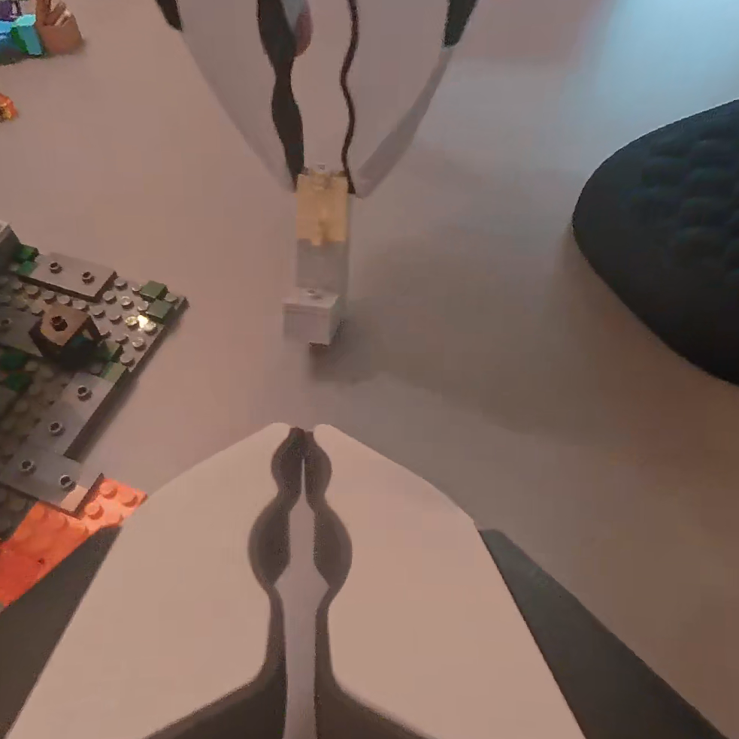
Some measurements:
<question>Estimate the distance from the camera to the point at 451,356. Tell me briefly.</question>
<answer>Looks like 223 millimeters.</answer>
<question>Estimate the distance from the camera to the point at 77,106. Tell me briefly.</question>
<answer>Looks like 330 millimeters.</answer>
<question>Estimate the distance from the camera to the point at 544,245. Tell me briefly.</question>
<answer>Looks like 259 millimeters.</answer>
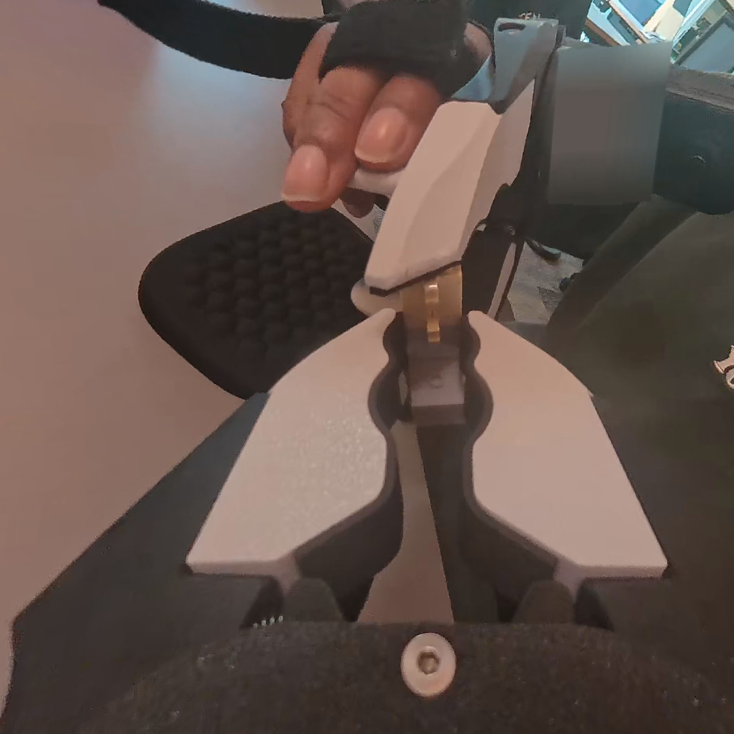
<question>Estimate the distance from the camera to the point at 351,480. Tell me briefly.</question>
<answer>Looks like 77 millimeters.</answer>
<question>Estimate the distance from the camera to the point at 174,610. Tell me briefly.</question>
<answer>Looks like 62 millimeters.</answer>
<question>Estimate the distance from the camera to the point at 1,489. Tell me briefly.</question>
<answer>Looks like 218 millimeters.</answer>
